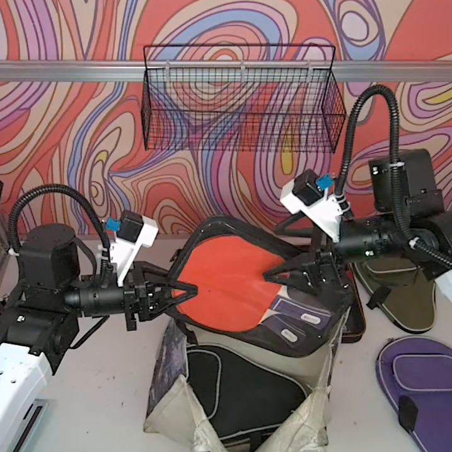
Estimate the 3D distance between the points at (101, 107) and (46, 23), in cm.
18.4
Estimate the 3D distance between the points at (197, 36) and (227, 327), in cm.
57.4
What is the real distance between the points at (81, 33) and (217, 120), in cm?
32.0
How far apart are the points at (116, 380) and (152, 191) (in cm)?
47.5
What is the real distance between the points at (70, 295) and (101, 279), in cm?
4.6
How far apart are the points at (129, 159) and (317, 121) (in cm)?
43.6
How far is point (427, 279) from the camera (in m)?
0.512
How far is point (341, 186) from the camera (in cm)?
55.2
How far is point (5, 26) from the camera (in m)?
0.860
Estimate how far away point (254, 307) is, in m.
0.670
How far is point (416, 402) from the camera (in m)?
0.919
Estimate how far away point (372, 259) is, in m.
0.586
